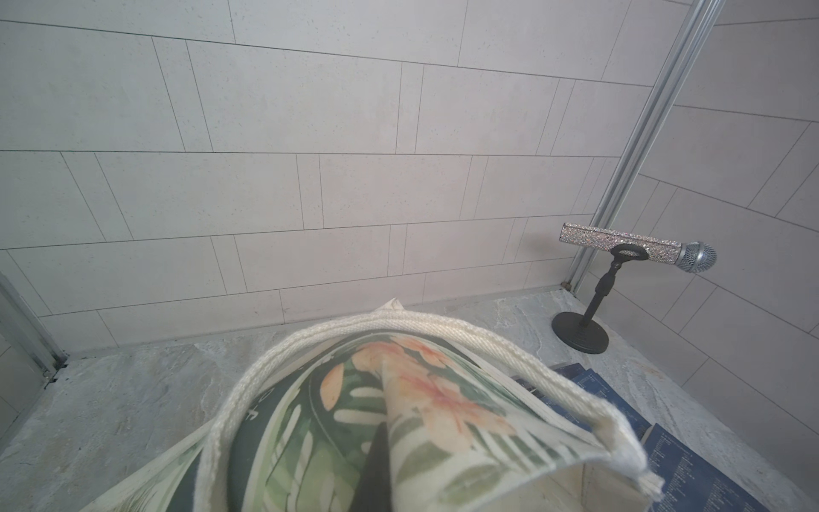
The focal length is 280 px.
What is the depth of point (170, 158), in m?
0.426
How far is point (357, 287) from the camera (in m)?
0.640
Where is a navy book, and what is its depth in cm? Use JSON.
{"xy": [698, 489], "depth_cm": 37.9}
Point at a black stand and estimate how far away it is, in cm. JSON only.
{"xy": [578, 331], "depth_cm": 63.7}
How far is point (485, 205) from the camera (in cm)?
62.3
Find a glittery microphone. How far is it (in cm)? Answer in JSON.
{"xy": [692, 257], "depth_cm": 48.8}
